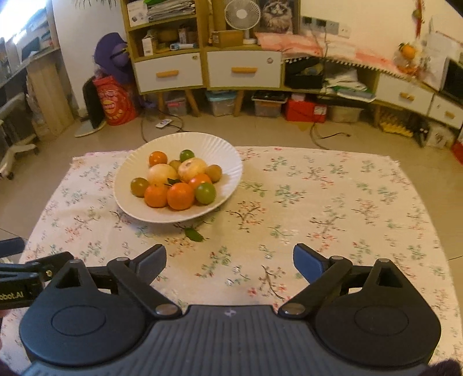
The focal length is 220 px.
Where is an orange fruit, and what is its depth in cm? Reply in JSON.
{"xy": [181, 195], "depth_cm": 27.7}
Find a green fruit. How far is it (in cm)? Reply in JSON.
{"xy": [205, 193], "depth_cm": 27.7}
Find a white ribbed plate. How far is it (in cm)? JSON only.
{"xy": [209, 148], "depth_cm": 37.4}
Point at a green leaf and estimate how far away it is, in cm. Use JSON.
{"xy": [192, 234], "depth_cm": 29.5}
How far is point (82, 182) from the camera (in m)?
0.376
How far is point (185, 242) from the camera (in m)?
0.288
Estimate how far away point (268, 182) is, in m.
0.348
